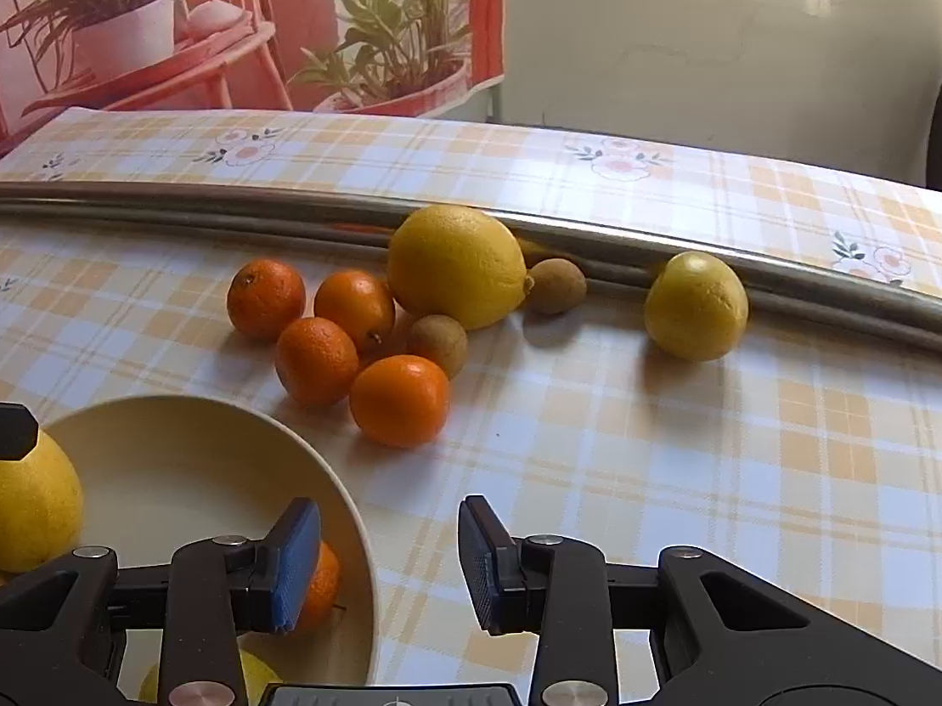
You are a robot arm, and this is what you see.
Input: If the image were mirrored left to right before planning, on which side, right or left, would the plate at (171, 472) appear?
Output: Right
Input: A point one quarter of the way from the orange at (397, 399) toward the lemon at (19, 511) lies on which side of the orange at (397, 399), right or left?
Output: Left
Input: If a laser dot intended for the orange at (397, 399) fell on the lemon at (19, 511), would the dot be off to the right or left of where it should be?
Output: Left
